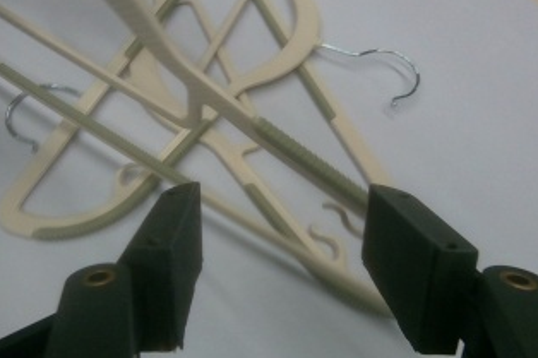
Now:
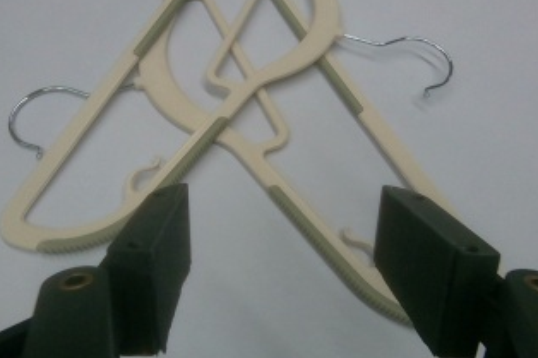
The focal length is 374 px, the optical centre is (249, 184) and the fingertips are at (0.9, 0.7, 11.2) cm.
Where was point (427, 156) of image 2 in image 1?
[391, 160]
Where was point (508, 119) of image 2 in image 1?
[467, 128]
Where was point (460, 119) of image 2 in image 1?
[423, 127]
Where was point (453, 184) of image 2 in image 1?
[413, 186]
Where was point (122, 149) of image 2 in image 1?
[112, 146]
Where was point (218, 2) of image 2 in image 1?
[206, 7]
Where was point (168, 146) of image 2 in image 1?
[155, 144]
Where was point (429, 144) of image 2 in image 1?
[394, 149]
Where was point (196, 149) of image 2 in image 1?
[181, 148]
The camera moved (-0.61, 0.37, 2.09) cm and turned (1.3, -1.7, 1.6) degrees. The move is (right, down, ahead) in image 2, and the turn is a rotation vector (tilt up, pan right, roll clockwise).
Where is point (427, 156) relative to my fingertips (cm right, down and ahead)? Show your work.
In image 1: (391, 160)
Lens distortion: small
With the camera's turn undone = (391, 160) rotated by (-1.3, 1.7, -1.6) degrees = (403, 164)
Parallax in x = 403 − 427 = -24 px
Pixels from centre = 403 − 249 = 154 px
Depth = (focal length × move right − pixels from centre × move ahead) / parallax = (374 × (-0.61) − 154 × 2.09) / (-24) = (-228.14 − 321.86) / (-24) = -550 / (-24) = 22.9 cm
Right of the camera = (x − centre x) × depth / focal length = (427 − 249) × 22.9 / 374 = 10.9 cm
Down from the camera = (y − centre y) × depth / focal length = (156 − 184) × 22.9 / 374 = -1.7 cm
Offset = (right, down, depth) − fingertips = (10.9, -1.7, 22.9) − (0.9, 0.7, 11.2) = (10.0, -2.4, 11.7) cm
If I closed now, would that point be between the fingertips? no
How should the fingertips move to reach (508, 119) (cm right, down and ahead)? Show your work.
In image 1: (467, 128)
Lens distortion: small
With the camera's turn undone = (467, 128) rotated by (-1.3, 1.7, -1.6) degrees = (480, 129)
Parallax in x = 480 − 508 = -28 px
Pixels from centre = 480 − 249 = 231 px
Depth = (focal length × move right − pixels from centre × move ahead) / parallax = (374 × (-0.61) − 231 × 2.09) / (-28) = (-228.14 − 482.79) / (-28) = -710.93 / (-28) = 25.4 cm
Right of the camera ≈ 17.8 cm
Down from the camera ≈ -4.5 cm
Offset = (right, down, depth) − fingertips = (17.8, -4.5, 25.4) − (0.9, 0.7, 11.2) = (16.9, -5.2, 14.2) cm
If I closed now, would that point be between the fingertips? no
